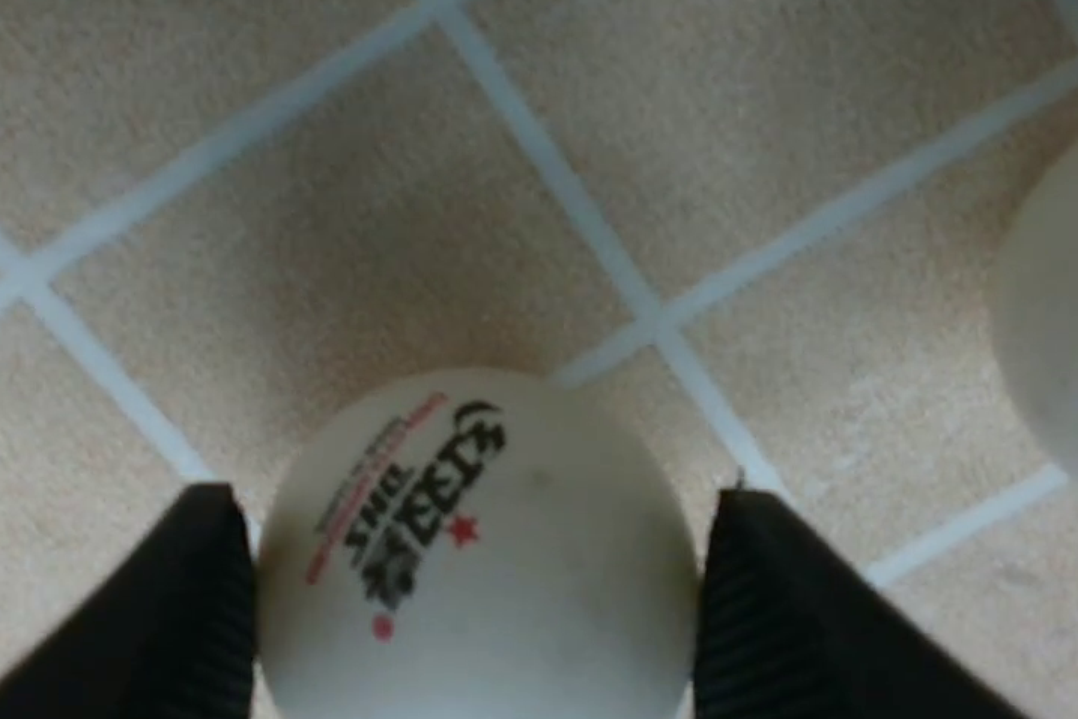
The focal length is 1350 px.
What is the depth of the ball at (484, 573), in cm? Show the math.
Actual size ≈ 3.6 cm
Endpoints: (257, 573), (696, 573)
Apparent size = 696 − 257 = 439 px
Distance = focal length × actual size ÷ apparent size = 1350 × 3.6 ÷ 439 = 11.1 cm
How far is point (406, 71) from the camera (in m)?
0.124
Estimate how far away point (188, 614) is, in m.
0.094
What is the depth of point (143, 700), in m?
0.083
